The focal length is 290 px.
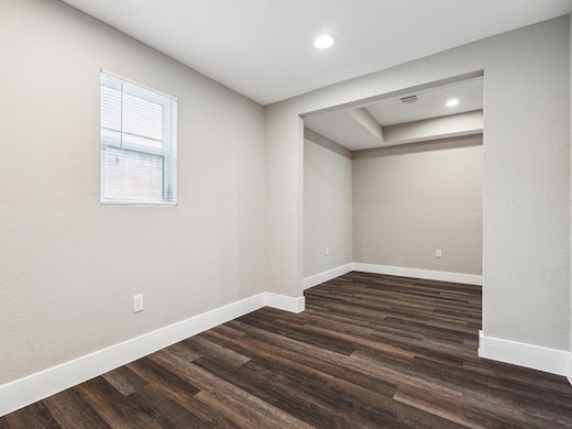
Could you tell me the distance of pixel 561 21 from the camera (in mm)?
2125

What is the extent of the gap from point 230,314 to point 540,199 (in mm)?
2782

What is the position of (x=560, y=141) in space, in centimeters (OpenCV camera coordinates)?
(187, -50, 212)

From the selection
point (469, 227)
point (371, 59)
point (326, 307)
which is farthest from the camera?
point (469, 227)

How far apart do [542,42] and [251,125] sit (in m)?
2.53

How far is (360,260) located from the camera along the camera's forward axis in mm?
5844

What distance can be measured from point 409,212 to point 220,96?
3.95 meters

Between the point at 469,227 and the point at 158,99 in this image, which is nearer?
the point at 158,99

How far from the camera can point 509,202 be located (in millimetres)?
2263

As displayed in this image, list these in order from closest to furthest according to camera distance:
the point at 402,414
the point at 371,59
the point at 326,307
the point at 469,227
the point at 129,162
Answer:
the point at 402,414 → the point at 129,162 → the point at 371,59 → the point at 326,307 → the point at 469,227

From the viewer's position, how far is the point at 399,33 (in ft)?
7.30

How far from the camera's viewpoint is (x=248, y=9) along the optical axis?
190 centimetres

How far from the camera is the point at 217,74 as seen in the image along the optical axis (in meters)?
2.76

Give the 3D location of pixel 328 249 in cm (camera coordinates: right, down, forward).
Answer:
(71, 60, 505)

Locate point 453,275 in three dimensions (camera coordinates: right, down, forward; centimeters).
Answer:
(272, 100, 495)

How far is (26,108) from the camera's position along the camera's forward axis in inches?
62.4

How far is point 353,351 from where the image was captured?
2.39 meters

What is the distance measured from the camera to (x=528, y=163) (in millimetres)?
2213

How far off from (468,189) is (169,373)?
4.96 m

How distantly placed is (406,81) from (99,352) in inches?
129

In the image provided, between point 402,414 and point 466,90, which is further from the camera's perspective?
point 466,90

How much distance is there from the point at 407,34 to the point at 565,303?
219 centimetres
